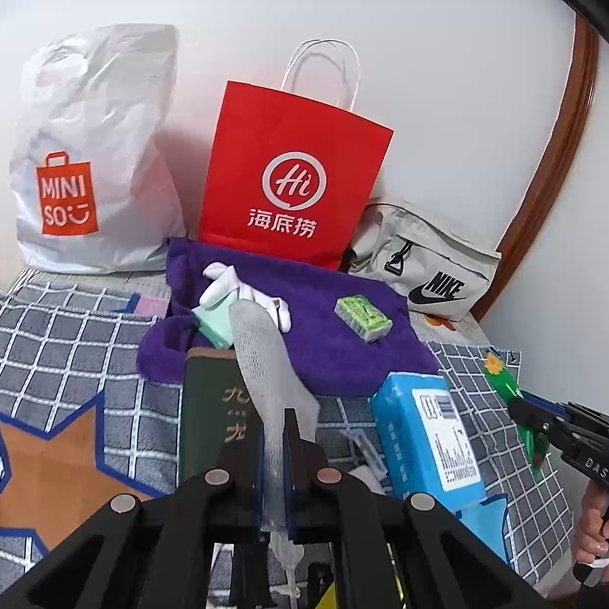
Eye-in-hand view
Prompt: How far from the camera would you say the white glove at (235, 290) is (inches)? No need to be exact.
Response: 14

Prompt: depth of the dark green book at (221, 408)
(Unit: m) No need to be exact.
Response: 0.22

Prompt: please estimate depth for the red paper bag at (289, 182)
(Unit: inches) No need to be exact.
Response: 14

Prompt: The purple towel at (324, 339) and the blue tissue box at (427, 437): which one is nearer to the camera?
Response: blue tissue box

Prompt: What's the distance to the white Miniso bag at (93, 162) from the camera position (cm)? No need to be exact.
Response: 23

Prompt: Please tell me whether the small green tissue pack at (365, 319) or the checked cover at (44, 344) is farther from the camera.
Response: small green tissue pack

